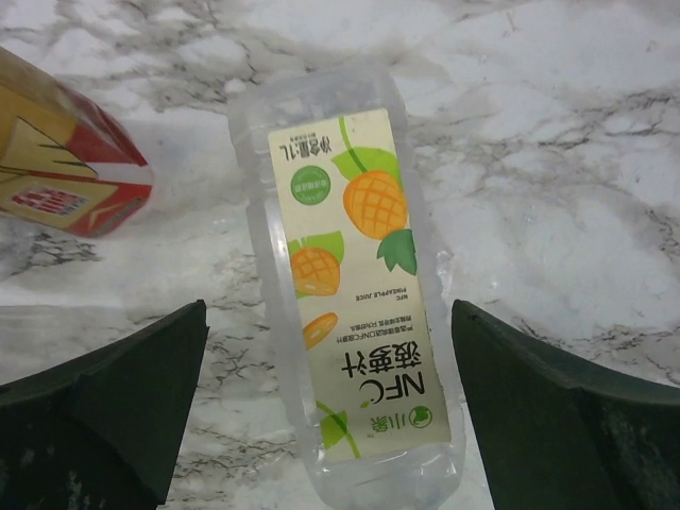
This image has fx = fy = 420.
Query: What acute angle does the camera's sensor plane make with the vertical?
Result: 85 degrees
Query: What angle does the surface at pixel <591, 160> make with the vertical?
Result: 90 degrees
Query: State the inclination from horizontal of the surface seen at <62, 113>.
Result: 89 degrees
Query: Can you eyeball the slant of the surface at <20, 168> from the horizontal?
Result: 88 degrees
